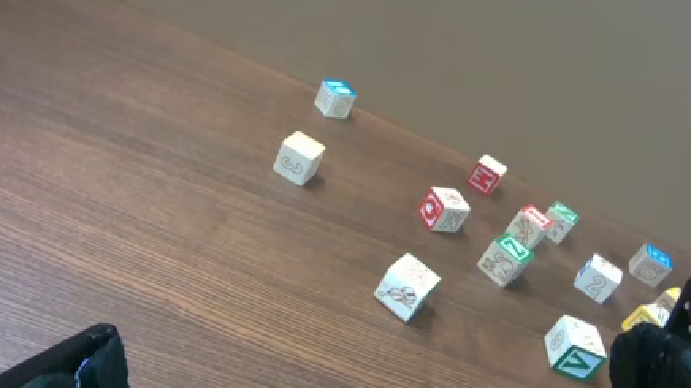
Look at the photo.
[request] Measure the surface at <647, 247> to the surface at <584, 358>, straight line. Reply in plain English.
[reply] Somewhere around 24.1 cm.
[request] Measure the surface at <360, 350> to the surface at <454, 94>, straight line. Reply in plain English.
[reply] Somewhere around 36.5 cm.
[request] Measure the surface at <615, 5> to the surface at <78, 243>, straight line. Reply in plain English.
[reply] Somewhere around 53.4 cm.
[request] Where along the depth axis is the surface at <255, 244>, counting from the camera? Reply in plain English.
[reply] Looks like 36.0 cm.
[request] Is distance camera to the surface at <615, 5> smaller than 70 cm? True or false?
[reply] true
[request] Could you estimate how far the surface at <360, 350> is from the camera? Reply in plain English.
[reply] Close to 32.0 cm.
